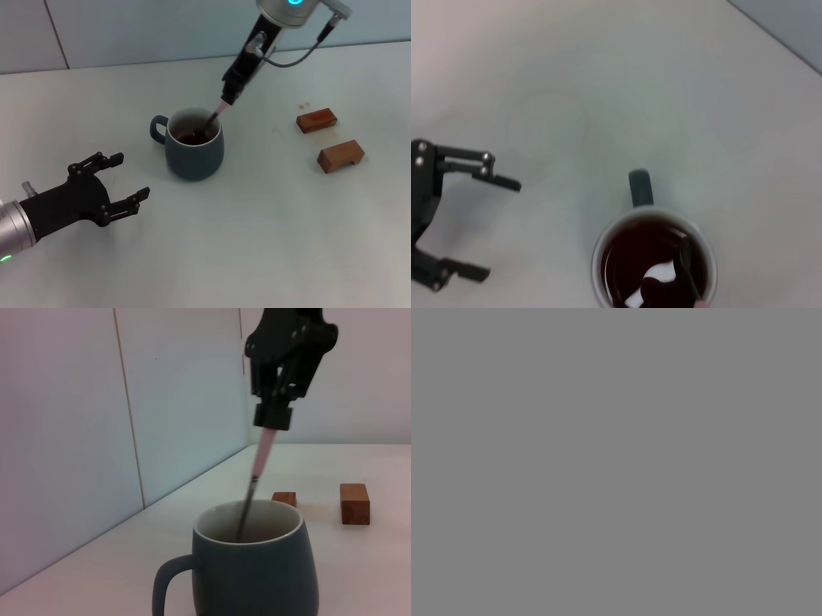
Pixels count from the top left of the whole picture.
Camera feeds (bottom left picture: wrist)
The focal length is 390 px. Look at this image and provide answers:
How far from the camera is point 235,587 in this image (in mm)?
250

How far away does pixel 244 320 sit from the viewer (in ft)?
2.668

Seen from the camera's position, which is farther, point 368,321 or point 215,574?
point 368,321

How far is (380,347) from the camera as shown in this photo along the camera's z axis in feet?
2.374

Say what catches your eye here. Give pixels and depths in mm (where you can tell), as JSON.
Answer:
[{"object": "spoon", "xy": [256, 475]}, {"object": "cup", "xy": [248, 564], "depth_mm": 247}]

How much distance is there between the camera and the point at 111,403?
505mm

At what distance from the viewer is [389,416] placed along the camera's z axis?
0.751 m

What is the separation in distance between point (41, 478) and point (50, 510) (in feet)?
0.125

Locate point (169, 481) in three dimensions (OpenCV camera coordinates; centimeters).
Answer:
(-5.1, 2.9, 62.2)

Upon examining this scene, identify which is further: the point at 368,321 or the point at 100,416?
the point at 368,321

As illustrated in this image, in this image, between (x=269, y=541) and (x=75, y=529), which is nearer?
(x=269, y=541)

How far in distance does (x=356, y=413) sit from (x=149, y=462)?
44.1 cm

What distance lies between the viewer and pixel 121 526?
20.61 inches

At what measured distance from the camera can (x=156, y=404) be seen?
0.586 meters

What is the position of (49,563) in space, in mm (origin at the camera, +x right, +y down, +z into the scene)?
(-167, 111, 436)

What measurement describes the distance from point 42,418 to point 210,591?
270mm

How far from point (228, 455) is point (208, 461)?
0.265ft

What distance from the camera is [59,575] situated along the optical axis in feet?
1.365
